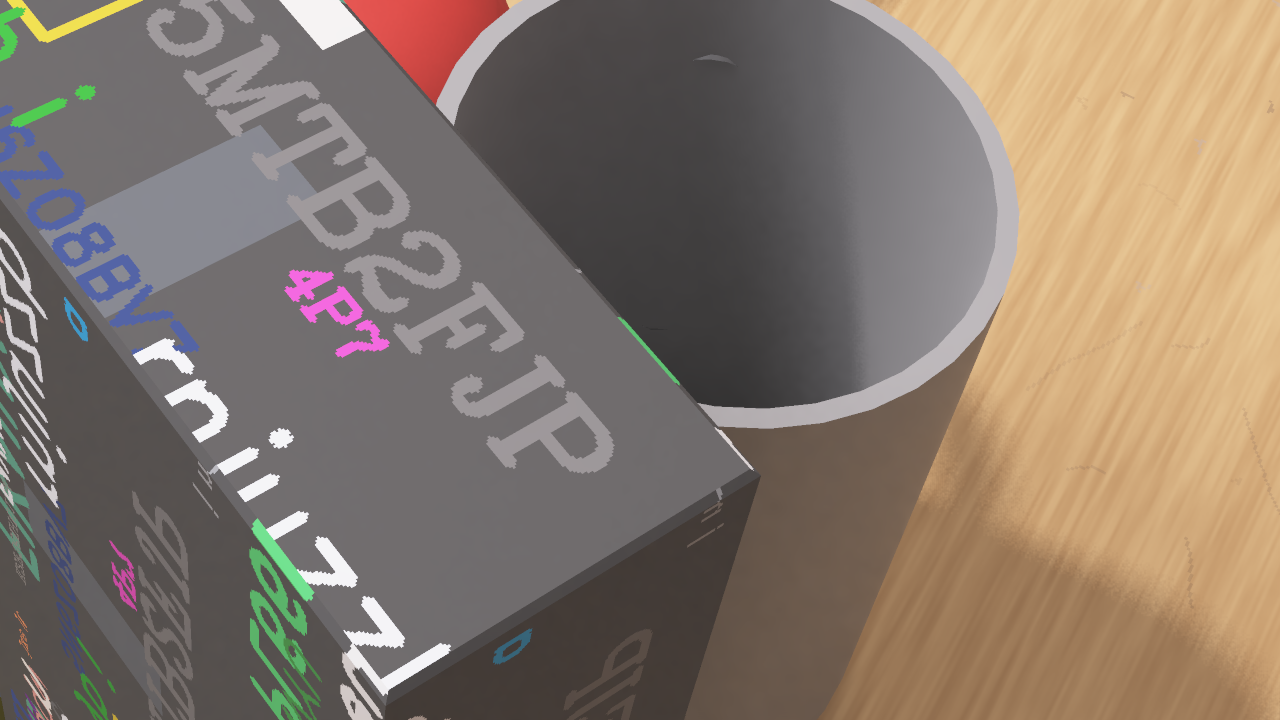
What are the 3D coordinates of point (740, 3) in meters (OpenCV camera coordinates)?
(0.015, -0.052, 0.361)

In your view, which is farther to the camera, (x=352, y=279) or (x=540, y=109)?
(x=540, y=109)

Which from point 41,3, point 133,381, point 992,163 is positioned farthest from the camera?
point 992,163

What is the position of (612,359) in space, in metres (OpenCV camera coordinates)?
(-0.003, 0.000, 0.230)

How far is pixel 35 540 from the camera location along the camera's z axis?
289 mm

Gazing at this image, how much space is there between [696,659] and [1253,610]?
213 millimetres

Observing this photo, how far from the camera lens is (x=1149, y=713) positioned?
1.396 feet

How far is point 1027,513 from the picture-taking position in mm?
445

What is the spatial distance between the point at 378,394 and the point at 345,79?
3.7 centimetres

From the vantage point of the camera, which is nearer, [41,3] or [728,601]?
[41,3]

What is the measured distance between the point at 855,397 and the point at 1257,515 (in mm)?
160

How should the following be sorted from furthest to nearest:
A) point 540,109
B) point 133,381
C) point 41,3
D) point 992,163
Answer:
point 540,109
point 992,163
point 41,3
point 133,381

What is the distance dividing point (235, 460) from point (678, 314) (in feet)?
0.693

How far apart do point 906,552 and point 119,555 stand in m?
0.205

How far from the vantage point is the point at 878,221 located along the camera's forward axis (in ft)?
1.249

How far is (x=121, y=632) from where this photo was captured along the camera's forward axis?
0.902 feet

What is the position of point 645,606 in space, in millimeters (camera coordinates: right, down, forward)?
(1, 23, 232)

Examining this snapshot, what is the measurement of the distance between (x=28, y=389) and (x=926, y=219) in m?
0.154

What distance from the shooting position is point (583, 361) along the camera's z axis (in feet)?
0.752

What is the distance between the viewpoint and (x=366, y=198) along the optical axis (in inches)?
9.32

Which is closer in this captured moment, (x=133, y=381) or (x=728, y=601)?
(x=133, y=381)

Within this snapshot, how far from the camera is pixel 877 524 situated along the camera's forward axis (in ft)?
1.158

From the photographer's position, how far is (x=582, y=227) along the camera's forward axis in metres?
0.401
